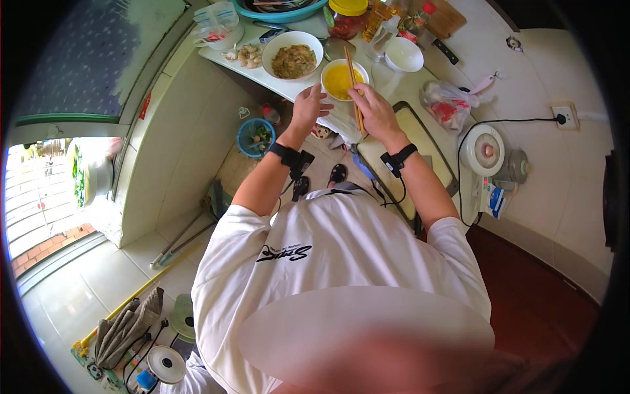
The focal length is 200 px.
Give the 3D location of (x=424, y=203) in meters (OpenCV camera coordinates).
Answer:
(0.239, 0.007, 0.381)

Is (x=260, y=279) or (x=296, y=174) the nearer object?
(x=260, y=279)

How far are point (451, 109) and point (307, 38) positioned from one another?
0.488 meters

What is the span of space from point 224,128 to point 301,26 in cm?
77.6

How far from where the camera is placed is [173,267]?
73.9cm

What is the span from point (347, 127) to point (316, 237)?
325 millimetres

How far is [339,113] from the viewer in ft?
1.587

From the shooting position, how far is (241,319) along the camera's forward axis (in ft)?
0.576

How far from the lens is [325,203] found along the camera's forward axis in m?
0.407

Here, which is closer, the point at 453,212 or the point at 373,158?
the point at 453,212

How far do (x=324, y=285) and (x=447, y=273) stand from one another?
0.184 m

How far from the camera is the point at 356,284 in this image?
8.90 inches

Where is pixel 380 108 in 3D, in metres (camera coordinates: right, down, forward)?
(0.145, -0.196, 0.379)

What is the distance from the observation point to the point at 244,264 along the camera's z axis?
0.812 feet

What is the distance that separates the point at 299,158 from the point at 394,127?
0.729 feet

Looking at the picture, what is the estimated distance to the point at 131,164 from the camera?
51.3 centimetres

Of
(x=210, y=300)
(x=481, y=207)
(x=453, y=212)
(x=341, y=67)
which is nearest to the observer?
(x=210, y=300)

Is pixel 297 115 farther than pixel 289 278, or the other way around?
pixel 297 115

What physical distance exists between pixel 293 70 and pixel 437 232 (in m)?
0.495

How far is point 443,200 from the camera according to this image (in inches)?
13.91

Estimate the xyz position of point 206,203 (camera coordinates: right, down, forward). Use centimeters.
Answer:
(-74.5, 1.9, 128.8)

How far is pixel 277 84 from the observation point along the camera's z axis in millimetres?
476

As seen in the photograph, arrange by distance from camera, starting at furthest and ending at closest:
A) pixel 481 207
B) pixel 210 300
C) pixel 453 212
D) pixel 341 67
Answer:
1. pixel 481 207
2. pixel 341 67
3. pixel 453 212
4. pixel 210 300
